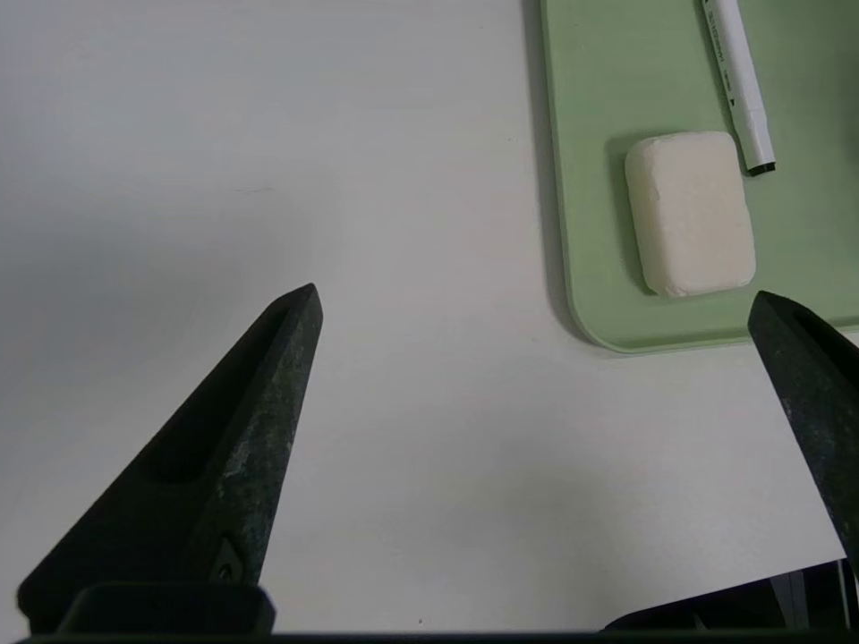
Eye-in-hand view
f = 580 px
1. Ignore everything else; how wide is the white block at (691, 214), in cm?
Approximately 6.3 cm
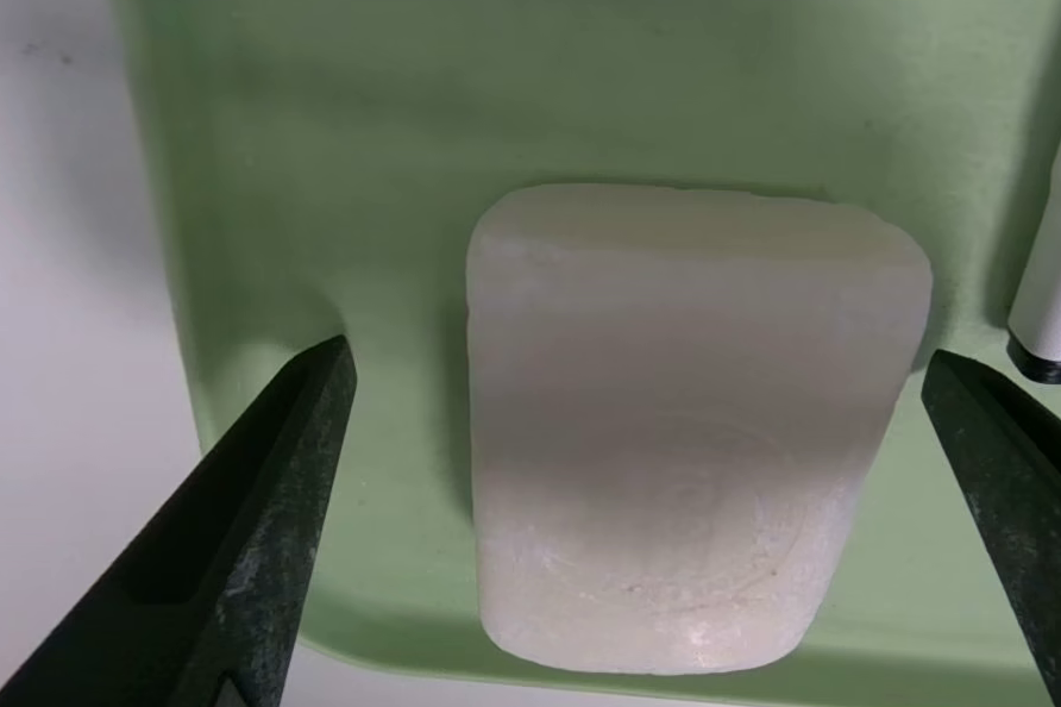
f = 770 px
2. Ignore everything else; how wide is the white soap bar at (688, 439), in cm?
Approximately 5.8 cm
